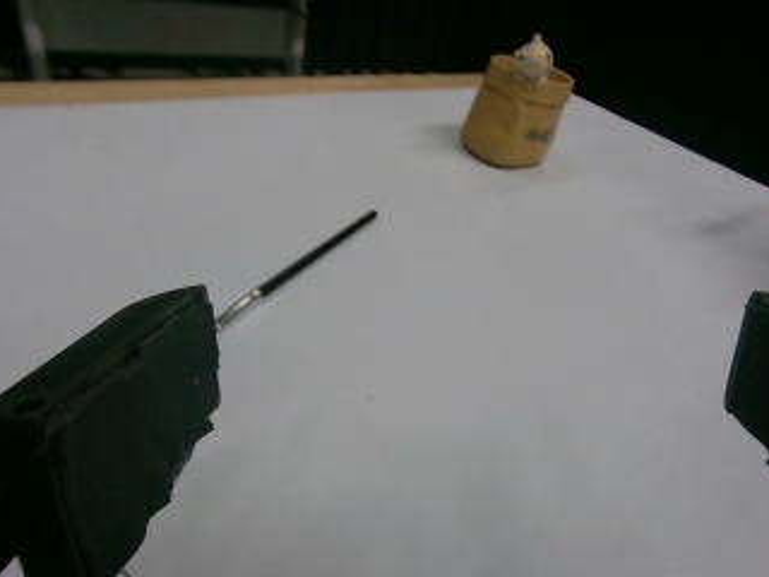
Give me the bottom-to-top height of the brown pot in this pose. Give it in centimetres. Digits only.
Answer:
7.5
